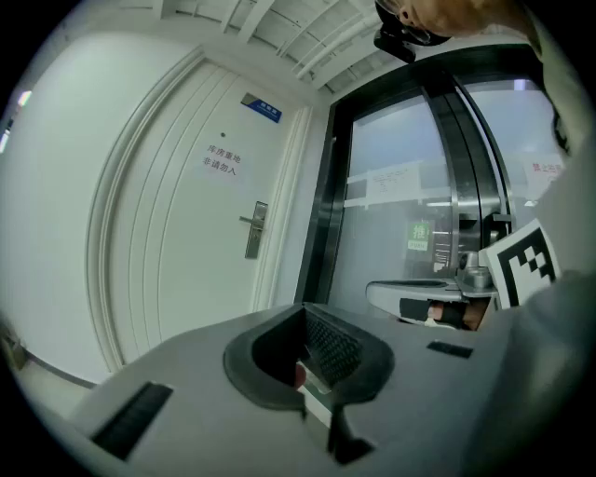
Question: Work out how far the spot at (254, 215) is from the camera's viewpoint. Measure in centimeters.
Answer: 76.6

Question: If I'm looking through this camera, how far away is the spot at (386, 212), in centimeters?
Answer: 70.3

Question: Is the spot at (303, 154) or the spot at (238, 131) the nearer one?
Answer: spot at (238, 131)

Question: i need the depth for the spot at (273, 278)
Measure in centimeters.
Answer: 80.8

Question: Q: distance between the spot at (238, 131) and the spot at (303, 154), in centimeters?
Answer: 44.0

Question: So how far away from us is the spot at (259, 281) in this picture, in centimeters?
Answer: 77.7

